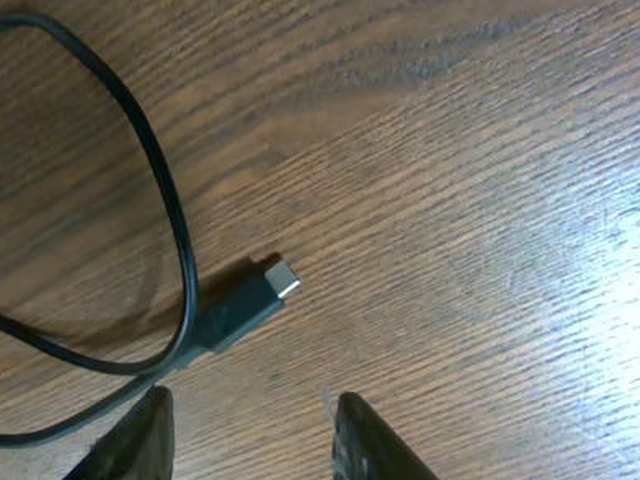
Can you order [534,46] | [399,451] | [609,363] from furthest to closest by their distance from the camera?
[609,363]
[534,46]
[399,451]

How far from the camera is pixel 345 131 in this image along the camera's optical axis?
13.4 cm

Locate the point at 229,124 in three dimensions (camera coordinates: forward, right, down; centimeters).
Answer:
(13.3, -2.3, -3.0)

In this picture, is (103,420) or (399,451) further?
(103,420)

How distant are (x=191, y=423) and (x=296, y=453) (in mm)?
33

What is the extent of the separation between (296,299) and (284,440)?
4.6 centimetres

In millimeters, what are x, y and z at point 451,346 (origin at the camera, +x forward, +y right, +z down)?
(151, 35, 29)

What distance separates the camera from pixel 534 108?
132 mm

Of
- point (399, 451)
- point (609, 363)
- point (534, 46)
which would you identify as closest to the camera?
point (399, 451)

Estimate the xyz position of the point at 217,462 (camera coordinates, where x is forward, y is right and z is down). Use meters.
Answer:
(0.164, -0.032, 0.069)

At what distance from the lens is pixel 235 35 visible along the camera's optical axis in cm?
12.7

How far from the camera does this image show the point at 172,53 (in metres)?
0.13

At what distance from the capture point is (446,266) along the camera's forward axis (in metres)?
0.14

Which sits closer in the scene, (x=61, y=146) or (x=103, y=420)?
(x=61, y=146)

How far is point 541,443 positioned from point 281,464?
7.5 cm

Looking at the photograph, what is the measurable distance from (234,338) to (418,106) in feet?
0.26

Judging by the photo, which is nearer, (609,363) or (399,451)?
(399,451)

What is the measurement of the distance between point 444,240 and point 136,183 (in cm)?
8.3

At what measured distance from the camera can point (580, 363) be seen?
151 millimetres

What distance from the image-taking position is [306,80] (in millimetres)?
130

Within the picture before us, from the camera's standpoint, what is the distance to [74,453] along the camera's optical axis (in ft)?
0.54

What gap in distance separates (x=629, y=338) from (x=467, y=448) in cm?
5.3

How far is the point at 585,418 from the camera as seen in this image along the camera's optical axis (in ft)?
0.51
